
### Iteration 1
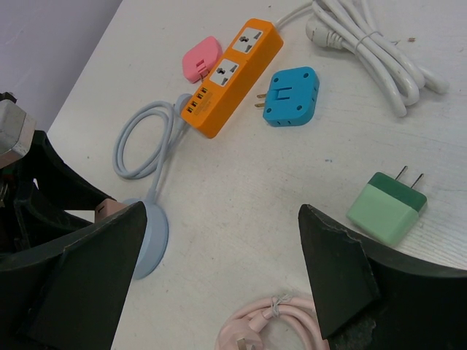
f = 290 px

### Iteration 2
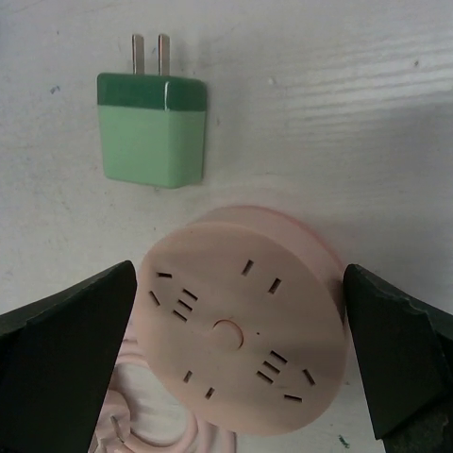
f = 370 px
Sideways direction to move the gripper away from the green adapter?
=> Right.
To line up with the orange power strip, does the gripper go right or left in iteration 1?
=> Right.
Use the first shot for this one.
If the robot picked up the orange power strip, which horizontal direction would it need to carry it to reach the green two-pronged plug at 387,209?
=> Right.
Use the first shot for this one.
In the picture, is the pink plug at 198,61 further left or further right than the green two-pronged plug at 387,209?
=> Left.
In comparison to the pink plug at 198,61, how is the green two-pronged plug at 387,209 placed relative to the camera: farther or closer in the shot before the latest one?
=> Closer.
